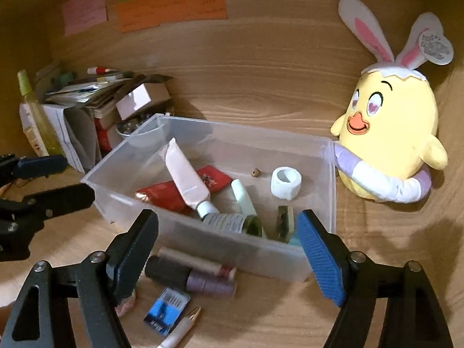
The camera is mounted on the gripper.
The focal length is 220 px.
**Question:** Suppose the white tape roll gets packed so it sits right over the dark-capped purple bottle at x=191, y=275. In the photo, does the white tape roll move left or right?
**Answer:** left

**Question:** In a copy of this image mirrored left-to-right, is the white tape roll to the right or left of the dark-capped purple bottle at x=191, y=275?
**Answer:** left

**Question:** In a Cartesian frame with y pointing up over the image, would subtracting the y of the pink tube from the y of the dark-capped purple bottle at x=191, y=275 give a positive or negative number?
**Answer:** negative

